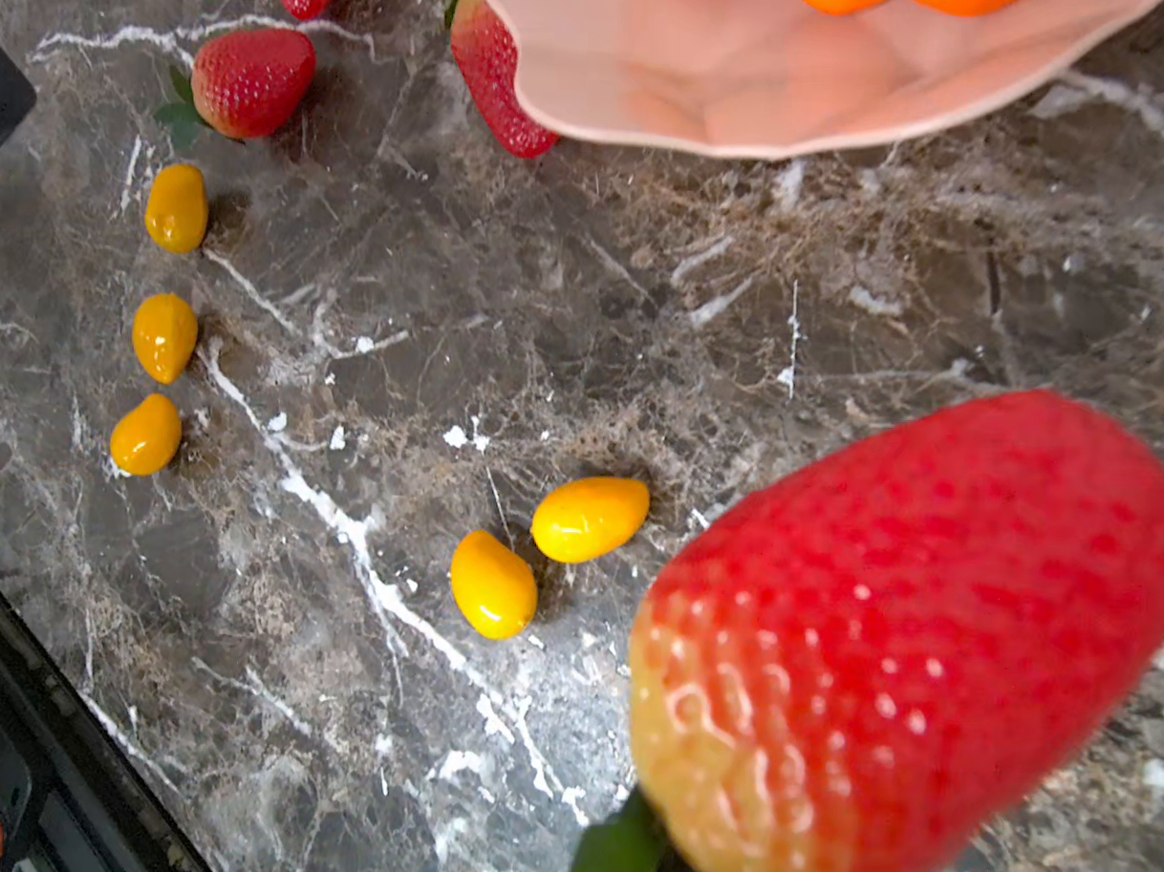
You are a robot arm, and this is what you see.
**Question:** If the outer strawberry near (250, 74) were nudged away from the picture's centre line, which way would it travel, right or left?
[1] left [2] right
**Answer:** [1]

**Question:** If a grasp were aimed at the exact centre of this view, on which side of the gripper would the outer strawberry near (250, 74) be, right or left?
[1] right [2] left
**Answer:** [2]

